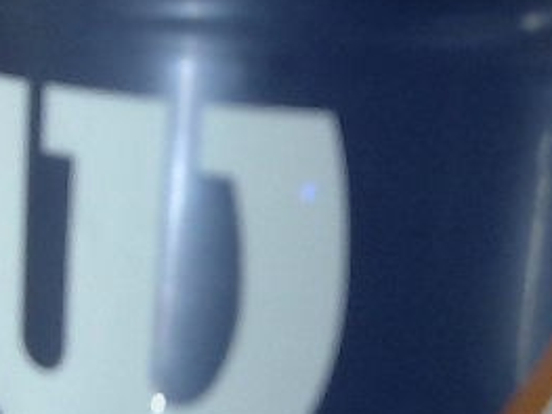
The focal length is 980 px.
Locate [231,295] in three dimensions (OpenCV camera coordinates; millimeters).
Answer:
(-3, 7, 73)

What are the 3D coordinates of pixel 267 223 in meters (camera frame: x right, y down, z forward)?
(-0.001, 0.001, 0.072)

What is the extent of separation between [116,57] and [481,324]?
1.38 inches

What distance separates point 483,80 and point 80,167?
0.032m

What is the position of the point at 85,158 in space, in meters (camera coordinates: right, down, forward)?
(-0.015, -0.004, 0.076)

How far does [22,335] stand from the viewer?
0.081m

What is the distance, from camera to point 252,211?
0.072 m

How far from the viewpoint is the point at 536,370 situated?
0.279 ft

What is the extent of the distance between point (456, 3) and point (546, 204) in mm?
20

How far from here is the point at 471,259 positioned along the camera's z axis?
0.077 metres

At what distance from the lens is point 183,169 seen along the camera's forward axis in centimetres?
7.3

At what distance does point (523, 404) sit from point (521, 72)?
1.08 inches

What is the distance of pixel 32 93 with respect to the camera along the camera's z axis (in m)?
0.079

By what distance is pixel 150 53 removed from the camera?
2.86 inches

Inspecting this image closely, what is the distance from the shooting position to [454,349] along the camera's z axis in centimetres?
7.7

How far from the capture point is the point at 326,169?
72 millimetres
